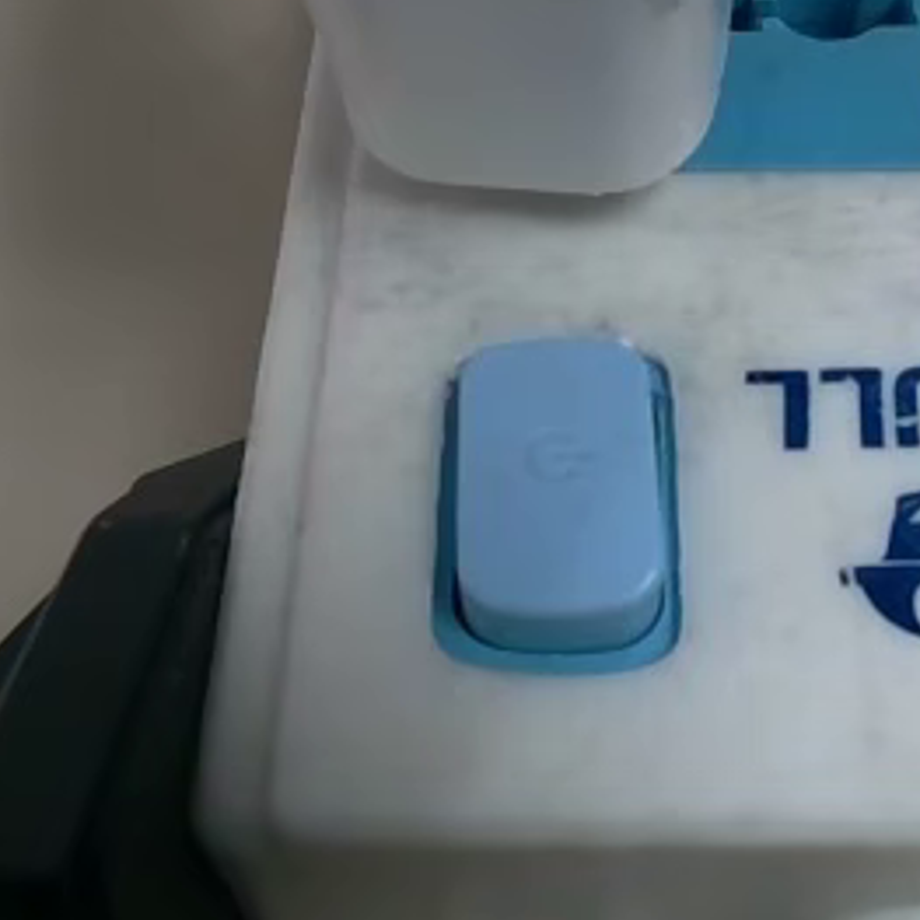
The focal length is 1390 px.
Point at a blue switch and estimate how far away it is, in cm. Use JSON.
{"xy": [557, 501], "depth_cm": 7.3}
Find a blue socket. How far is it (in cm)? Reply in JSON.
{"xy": [848, 26], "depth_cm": 10.4}
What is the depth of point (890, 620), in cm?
7.3
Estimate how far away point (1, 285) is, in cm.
12.1
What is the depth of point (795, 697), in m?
0.071
